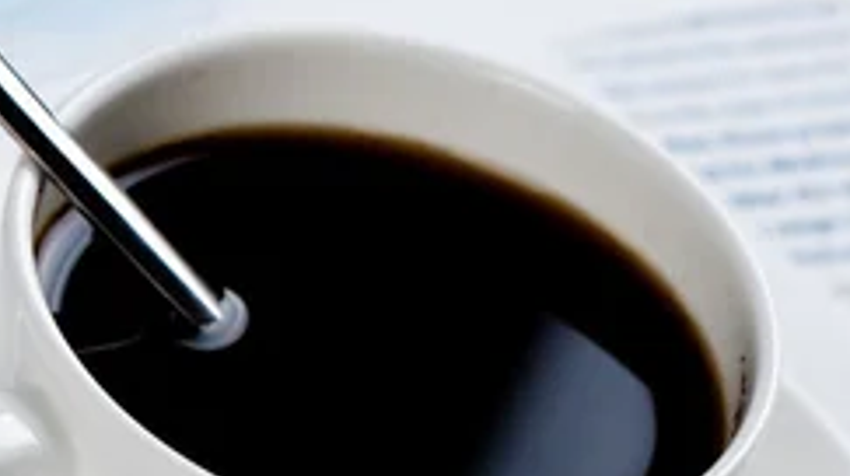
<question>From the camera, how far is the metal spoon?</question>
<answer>About 42.0 centimetres.</answer>
